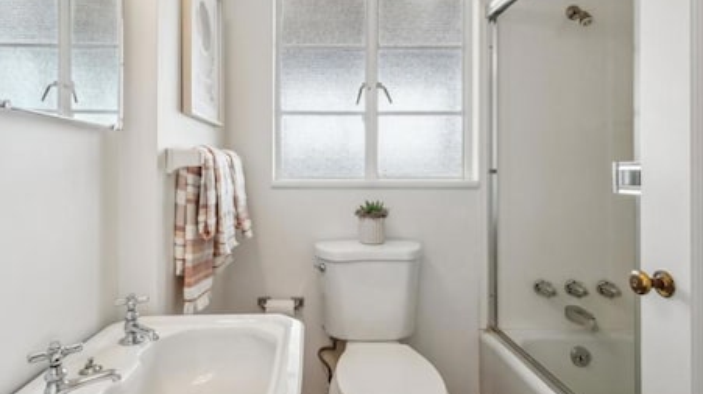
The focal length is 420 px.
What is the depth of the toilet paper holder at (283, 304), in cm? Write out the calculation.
Endpoints: (257, 304), (304, 305)
Actual size ≈ 19.9 cm
Size in the image = sqrt((304 - 257)^2 + (305 - 304)^2) = 47 px
Distance = focal length * actual size / size in the image = 420 * 19.9 / 47 = 177.8 cm
